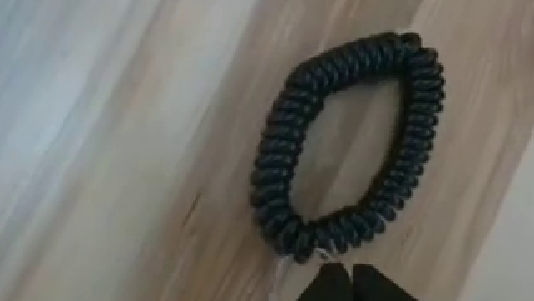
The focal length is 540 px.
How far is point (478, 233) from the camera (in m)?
0.145
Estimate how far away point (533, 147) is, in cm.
14.9
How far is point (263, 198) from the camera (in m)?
0.125
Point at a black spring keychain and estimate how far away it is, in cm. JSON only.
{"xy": [383, 57], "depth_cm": 13.0}
